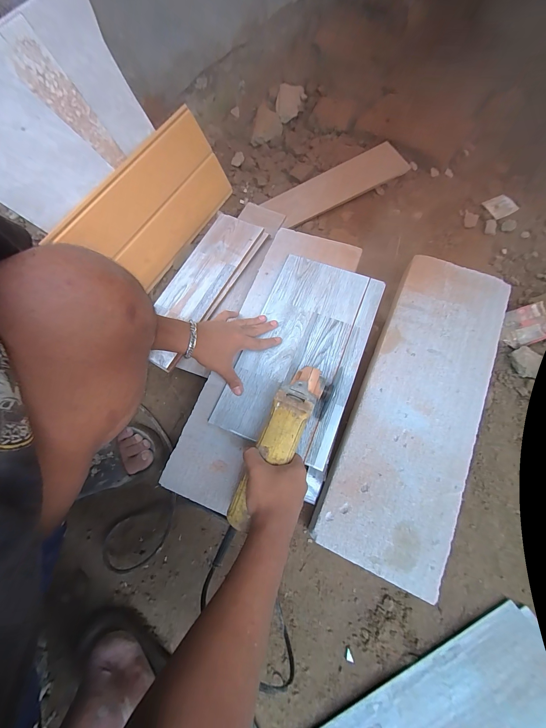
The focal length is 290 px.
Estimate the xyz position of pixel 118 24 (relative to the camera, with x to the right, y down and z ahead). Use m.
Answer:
(-0.290, -0.637, 0.544)

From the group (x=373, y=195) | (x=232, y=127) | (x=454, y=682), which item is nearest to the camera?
(x=454, y=682)

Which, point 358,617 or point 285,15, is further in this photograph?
point 285,15

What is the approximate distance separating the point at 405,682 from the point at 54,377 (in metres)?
0.64

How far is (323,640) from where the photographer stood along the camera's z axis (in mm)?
473

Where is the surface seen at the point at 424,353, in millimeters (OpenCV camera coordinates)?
(287, -19, 551)

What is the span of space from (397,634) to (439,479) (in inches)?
10.19

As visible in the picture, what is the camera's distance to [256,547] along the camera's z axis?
12.73 inches

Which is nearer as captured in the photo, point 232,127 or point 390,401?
point 390,401

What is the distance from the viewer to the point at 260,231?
0.69 m

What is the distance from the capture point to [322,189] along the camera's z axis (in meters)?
0.78

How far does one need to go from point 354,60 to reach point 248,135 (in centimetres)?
44.4

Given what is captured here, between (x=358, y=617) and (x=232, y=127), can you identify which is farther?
(x=232, y=127)

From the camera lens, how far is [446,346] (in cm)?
55.5

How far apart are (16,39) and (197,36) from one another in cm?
42.4

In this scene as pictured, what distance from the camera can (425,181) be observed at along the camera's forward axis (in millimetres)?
773

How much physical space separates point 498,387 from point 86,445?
28.67 inches

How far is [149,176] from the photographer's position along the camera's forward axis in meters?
0.65

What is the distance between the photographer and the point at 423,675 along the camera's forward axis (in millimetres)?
441

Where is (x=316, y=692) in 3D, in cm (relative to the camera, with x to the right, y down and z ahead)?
(6.6, 50.6, 44.6)

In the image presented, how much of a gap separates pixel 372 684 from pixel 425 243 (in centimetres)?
87.4

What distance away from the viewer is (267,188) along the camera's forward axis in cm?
81.6

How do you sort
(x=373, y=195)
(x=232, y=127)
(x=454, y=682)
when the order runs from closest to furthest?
(x=454, y=682)
(x=373, y=195)
(x=232, y=127)
